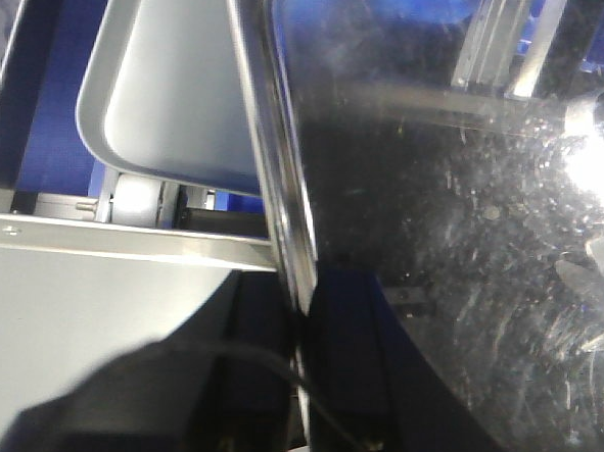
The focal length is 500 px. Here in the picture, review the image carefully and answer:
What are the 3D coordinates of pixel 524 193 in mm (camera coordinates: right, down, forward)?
(75, -11, 173)

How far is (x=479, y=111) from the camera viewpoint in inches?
6.54

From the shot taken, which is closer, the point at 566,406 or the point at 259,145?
the point at 259,145

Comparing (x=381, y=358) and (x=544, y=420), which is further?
(x=544, y=420)

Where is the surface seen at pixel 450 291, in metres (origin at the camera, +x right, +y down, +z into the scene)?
(0.048, 0.021, 0.165)

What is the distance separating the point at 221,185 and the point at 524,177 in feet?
0.53

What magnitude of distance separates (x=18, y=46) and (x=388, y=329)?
245 mm

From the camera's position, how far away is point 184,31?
268mm

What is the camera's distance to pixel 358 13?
0.15 metres

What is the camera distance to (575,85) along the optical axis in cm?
17.8

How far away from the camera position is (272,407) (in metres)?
0.07

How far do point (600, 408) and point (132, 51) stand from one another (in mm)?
259

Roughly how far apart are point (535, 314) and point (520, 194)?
41mm

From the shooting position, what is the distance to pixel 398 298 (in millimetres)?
161

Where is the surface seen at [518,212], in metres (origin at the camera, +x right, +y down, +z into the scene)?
(0.073, -0.005, 0.172)

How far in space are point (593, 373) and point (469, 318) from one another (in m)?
0.06

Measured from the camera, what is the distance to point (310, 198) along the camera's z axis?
0.491 ft

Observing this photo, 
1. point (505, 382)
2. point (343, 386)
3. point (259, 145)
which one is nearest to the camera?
point (343, 386)

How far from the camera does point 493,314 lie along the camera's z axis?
170mm

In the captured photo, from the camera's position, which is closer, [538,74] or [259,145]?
[259,145]

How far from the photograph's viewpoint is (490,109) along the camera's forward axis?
6.61 inches

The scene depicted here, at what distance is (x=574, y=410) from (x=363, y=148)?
122 mm

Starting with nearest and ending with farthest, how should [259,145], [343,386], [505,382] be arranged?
[343,386] < [259,145] < [505,382]
